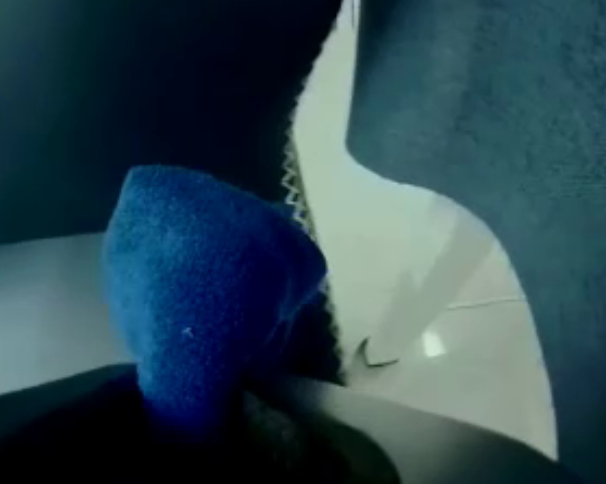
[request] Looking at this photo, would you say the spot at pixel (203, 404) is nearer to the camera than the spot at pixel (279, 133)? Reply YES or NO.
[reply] YES.
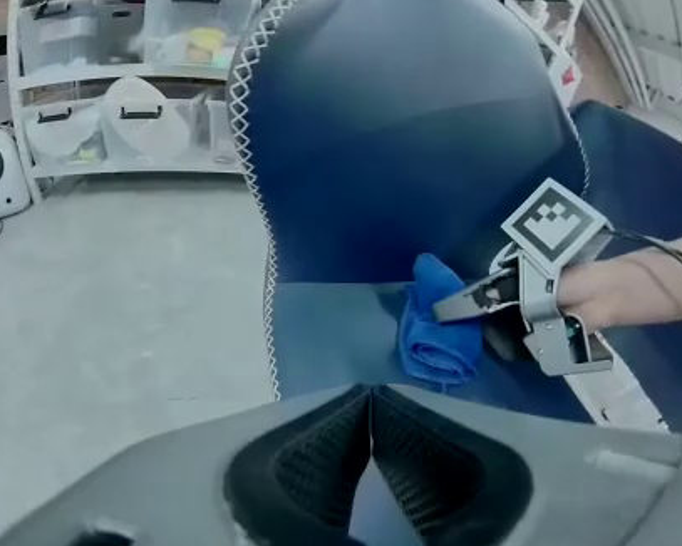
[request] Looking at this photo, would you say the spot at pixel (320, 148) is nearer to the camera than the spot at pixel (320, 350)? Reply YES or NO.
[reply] YES.
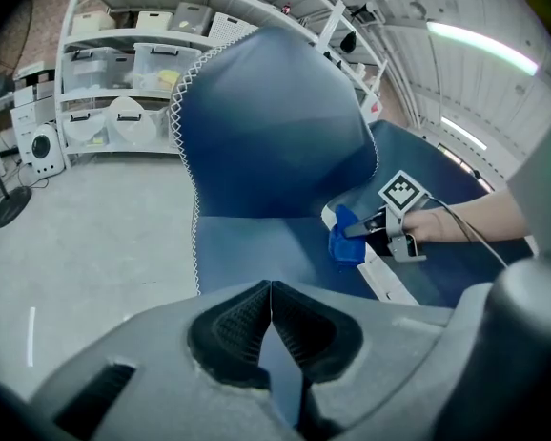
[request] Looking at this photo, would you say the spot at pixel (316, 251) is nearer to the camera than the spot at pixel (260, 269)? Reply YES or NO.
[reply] NO.
